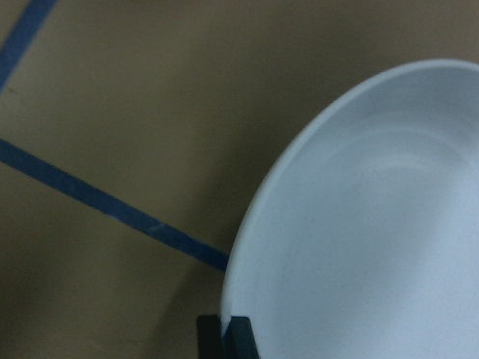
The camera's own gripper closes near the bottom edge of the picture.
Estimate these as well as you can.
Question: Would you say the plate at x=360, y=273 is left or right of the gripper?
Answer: right

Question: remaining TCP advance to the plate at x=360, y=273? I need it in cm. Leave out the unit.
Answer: 5.5

